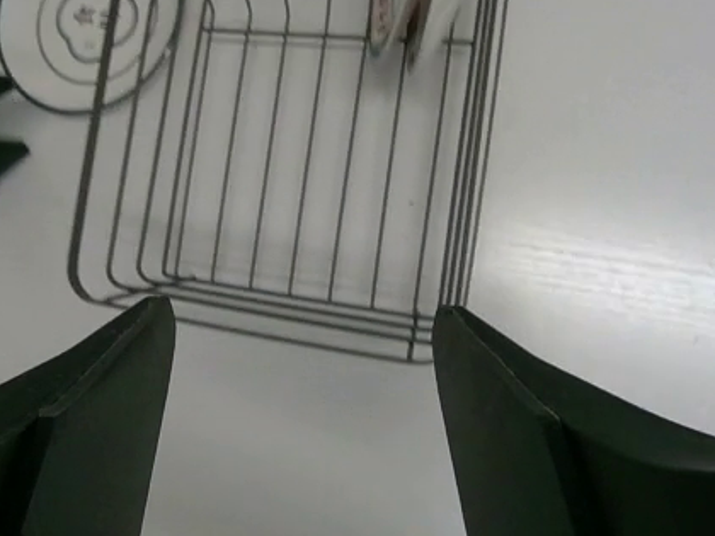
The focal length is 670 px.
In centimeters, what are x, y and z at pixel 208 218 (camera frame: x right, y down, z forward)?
(-11.7, -3.9, 51.6)

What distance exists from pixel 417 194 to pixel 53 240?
30.5 cm

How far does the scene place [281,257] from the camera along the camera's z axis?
502 millimetres

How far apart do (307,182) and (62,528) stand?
0.425 metres

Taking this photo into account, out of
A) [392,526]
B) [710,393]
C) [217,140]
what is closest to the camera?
[710,393]

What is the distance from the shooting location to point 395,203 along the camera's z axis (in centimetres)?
48.4

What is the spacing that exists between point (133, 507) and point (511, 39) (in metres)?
0.434

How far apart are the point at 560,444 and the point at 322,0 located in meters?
0.479

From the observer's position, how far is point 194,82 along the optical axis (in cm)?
52.2

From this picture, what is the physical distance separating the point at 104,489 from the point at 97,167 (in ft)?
1.588

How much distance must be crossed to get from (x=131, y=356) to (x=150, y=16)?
0.471 meters

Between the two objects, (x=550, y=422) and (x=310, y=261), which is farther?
(x=310, y=261)

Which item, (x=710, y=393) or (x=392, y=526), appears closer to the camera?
(x=710, y=393)

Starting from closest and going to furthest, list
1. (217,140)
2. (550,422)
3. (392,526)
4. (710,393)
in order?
(550,422) < (710,393) < (392,526) < (217,140)

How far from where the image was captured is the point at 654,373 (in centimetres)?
44.9

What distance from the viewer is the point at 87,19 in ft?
1.777

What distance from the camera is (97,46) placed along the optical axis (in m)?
0.538

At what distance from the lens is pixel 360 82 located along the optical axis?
1.608ft

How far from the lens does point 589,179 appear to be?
459 mm

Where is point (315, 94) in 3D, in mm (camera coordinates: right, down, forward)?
(-32, -131, 497)

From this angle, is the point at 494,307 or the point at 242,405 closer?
the point at 494,307

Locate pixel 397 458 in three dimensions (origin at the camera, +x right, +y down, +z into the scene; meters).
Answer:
(0.027, 0.133, 0.481)

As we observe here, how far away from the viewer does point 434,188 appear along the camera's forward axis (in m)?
0.479
